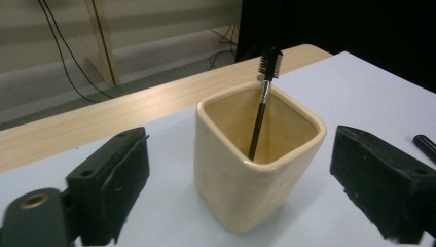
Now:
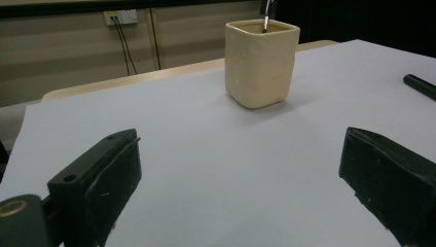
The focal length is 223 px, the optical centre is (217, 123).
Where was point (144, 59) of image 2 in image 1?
[82, 34]
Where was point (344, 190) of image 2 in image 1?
out of view
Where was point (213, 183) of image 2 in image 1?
out of view
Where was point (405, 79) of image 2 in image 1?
[416, 140]
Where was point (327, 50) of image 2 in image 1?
[316, 73]
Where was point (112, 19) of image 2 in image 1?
out of view
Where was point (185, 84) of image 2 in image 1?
hidden
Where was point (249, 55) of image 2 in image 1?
[243, 189]
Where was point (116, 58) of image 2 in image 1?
[40, 33]
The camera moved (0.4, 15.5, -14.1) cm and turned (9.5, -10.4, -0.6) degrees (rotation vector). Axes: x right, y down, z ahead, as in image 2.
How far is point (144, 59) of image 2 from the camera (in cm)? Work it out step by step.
In image 1: (82, 34)
Lens distortion: small
Corrected for the turn = (82, 34) rotated by (-9.5, 10.4, 0.6) degrees = (138, 79)
Parallax in y = 79 - 59 = 20 px
Pixels from centre = 79 - 123 = -44 px
Depth = (focal length * move down - pixels from centre * move ahead) / parallax = (223 * 15.5 - (-44) * (-14.1)) / 20 = (3456.5 - 620.4) / 20 = 2836.1 / 20 = 141.8 cm
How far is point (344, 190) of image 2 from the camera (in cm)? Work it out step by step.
In image 1: out of view, so can't triangulate
Depth by eye ~ 20.8 cm
